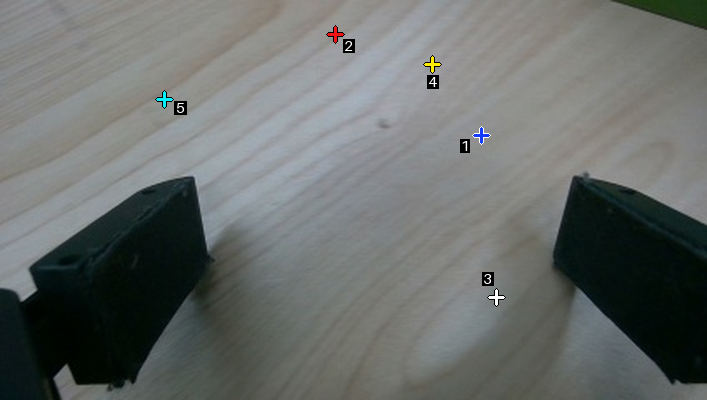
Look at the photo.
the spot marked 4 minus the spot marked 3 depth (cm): 2.8
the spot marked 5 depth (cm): 11.7
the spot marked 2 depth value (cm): 12.7
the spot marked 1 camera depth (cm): 11.1
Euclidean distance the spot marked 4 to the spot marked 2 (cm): 3.5
